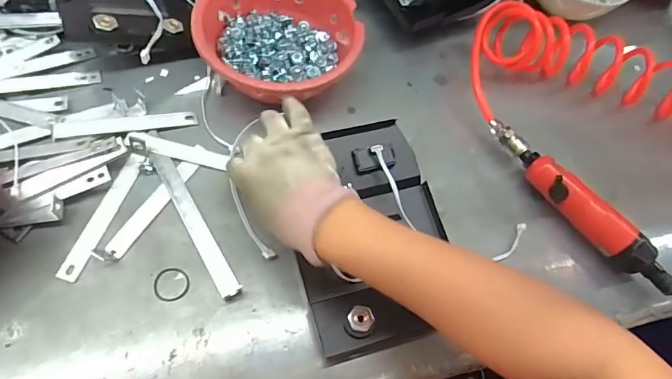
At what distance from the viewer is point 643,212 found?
2.219ft

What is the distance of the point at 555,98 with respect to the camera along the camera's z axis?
602 millimetres

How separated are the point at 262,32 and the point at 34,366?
0.399 m

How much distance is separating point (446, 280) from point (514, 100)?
370mm

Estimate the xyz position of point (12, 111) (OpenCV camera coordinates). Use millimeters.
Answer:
(-340, -82, 472)

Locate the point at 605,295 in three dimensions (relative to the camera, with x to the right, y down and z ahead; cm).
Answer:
(28.3, 11.1, 47.2)

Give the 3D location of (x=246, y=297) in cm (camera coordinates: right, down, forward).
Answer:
(-8.3, 10.0, 41.9)

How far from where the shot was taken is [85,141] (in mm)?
444

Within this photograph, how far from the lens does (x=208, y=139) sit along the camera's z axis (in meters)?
0.488

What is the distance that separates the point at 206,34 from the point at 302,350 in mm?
332

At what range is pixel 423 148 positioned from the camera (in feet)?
1.735

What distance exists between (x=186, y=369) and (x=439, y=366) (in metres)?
0.225

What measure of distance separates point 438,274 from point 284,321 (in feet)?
0.537

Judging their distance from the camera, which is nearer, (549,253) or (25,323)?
(25,323)

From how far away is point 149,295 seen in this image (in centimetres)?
41.1

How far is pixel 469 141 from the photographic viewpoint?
548mm

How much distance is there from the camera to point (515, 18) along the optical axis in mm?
557

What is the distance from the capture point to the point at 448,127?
549 mm

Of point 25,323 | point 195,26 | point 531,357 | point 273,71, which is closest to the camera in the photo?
point 531,357

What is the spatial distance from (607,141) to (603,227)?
216 mm

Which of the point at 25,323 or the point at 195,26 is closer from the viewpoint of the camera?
the point at 25,323

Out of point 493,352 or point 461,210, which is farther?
point 461,210

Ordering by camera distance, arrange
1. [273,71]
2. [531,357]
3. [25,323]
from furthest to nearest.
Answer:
[273,71], [25,323], [531,357]
